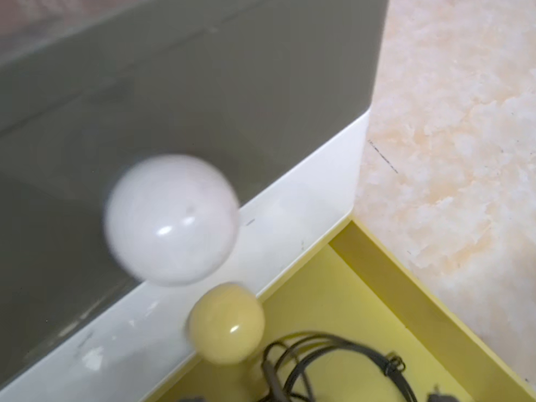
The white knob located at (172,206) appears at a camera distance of eight centimetres.
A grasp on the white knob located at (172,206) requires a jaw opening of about three centimetres.
